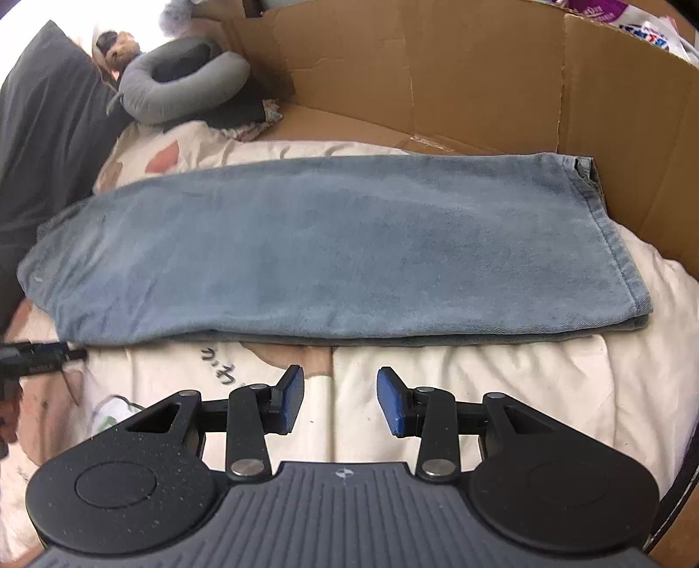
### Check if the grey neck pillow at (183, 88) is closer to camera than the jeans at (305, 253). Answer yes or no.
no

